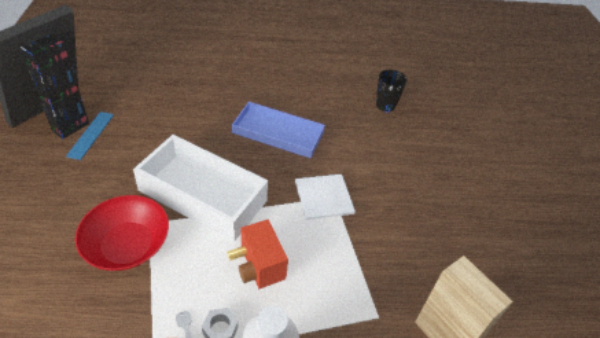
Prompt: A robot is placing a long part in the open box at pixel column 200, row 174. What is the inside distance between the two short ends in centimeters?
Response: 17cm

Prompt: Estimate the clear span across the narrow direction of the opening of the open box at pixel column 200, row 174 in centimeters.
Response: 8cm

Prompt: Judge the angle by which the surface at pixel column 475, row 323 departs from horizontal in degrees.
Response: 90 degrees

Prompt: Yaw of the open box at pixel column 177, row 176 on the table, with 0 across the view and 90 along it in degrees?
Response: 29 degrees

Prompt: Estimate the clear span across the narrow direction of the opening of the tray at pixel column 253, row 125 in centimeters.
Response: 7cm

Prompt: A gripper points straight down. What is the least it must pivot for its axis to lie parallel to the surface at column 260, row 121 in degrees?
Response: 89 degrees

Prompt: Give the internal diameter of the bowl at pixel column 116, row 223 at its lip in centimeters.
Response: 12cm

